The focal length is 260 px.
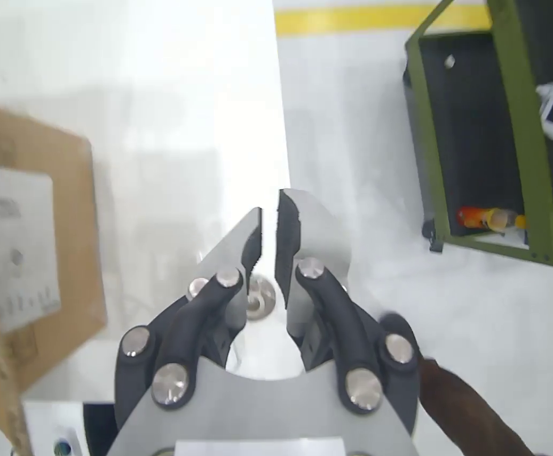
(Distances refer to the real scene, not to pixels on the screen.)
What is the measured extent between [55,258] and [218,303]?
0.238 m

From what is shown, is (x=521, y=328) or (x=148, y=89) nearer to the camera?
(x=148, y=89)

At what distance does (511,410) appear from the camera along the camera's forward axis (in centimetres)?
98.9

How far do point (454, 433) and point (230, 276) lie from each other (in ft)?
2.715

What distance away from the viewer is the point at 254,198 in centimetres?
30.8

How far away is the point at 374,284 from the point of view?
945mm

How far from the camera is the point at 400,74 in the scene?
2.920 feet

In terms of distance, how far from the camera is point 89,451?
614mm

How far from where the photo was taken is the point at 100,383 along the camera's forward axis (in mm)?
327

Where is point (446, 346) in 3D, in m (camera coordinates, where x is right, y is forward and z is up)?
(0.639, 0.967, -0.452)

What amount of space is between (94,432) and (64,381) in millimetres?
484

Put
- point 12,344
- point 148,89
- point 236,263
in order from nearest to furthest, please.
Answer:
point 236,263 → point 12,344 → point 148,89

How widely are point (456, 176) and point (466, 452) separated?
2.363 ft

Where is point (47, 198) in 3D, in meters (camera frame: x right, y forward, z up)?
(-0.207, 0.219, 0.026)

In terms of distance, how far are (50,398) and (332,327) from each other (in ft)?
1.481

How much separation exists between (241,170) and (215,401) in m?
0.270

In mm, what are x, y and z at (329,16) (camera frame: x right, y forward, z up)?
(190, 862, 773)

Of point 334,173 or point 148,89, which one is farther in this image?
point 334,173

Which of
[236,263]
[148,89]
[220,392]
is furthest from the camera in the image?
[148,89]

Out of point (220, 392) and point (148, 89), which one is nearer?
point (220, 392)

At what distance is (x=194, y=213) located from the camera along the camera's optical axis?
309mm

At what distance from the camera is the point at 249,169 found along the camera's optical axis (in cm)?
30.4

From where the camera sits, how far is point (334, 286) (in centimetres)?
8.3
